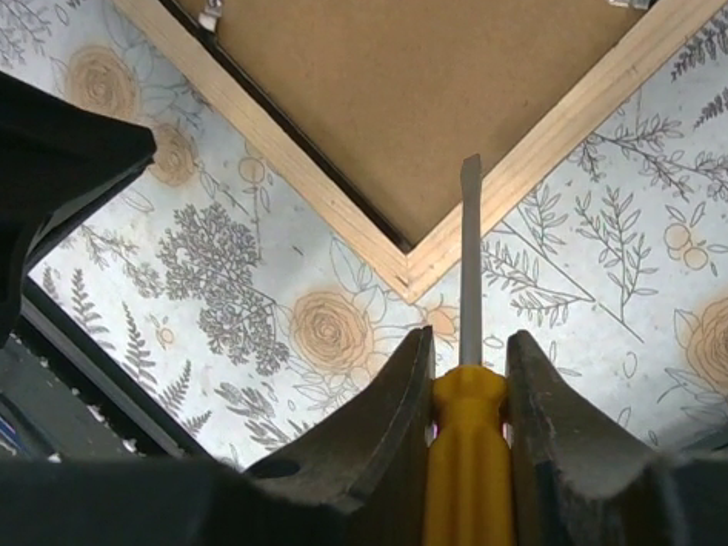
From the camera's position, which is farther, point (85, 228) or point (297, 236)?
point (85, 228)

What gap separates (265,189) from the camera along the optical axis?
29.3 cm

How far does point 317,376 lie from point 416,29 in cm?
16.0

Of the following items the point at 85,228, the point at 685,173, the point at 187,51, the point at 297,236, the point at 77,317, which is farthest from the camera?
the point at 77,317

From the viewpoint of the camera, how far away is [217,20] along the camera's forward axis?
10.45 inches

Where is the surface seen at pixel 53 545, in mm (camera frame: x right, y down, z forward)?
(-14, 13, 34)

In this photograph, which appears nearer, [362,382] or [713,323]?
[713,323]

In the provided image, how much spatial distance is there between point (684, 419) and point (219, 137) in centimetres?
22.3

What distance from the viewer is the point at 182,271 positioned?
1.076 feet

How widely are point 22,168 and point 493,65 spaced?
0.529ft

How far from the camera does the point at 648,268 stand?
0.761ft

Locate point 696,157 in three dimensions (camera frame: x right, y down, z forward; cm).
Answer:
(11.4, -4.0, 21.3)

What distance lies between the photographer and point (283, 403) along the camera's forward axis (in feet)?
1.075

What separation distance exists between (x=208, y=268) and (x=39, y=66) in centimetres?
11.8

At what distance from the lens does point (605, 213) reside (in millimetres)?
233

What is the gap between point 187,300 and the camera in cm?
33.2

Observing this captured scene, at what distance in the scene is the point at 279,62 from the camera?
25.9cm

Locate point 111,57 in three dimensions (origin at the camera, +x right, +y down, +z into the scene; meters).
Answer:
(-0.107, -0.093, 0.306)

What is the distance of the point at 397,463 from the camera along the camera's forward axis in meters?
0.077

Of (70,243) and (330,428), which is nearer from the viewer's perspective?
(330,428)

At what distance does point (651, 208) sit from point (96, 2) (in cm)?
24.5

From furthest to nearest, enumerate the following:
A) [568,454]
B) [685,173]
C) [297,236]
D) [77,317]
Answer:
[77,317] > [297,236] > [685,173] > [568,454]

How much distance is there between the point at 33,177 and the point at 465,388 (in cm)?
18.5
